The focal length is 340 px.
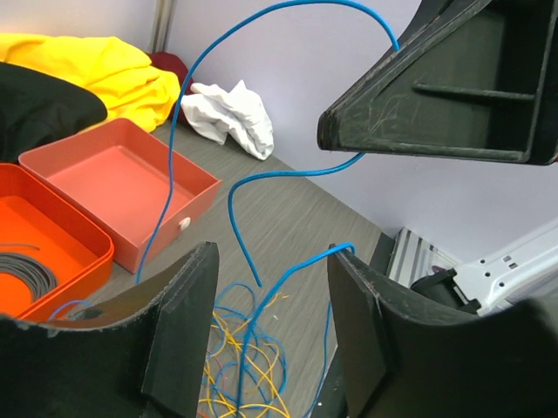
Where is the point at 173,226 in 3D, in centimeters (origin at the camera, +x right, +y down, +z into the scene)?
(-14.5, 2.2, 46.9)

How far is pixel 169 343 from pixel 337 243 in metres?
0.58

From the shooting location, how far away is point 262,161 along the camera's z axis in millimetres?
741

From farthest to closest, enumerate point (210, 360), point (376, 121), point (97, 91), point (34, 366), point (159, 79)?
point (159, 79) → point (97, 91) → point (210, 360) → point (376, 121) → point (34, 366)

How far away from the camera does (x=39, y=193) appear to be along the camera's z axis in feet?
1.38

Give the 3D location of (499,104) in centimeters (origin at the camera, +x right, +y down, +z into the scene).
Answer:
(8.7, -4.2, 13.4)

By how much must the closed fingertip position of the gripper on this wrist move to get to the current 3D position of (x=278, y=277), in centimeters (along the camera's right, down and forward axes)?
(0.1, 8.5, 38.4)

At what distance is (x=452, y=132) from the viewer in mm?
134

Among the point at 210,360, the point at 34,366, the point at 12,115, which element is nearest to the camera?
the point at 34,366

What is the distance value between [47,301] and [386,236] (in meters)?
0.63

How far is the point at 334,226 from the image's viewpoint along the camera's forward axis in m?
0.68

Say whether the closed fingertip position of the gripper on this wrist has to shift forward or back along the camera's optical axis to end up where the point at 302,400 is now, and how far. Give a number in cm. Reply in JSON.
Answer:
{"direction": "forward", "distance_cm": 26.3}

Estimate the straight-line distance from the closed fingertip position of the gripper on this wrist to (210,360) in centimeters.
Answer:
30.7

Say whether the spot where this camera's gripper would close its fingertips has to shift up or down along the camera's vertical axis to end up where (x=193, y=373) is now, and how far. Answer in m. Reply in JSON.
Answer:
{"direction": "down", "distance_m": 0.033}

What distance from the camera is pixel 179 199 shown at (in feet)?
1.83

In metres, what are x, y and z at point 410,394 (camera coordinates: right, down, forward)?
(0.025, 0.035, 0.065)

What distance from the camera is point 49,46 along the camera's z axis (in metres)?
0.56

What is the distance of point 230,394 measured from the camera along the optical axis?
0.38m

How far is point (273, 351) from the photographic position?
0.44 metres

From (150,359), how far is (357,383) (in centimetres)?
5.9

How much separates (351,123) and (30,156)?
0.47 metres

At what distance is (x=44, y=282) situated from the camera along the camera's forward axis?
380 millimetres

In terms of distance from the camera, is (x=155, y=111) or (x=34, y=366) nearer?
(x=34, y=366)

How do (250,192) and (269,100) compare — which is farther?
(269,100)

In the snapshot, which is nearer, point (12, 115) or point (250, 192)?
point (12, 115)

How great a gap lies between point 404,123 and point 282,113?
0.68 meters

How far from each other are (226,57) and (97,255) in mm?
538
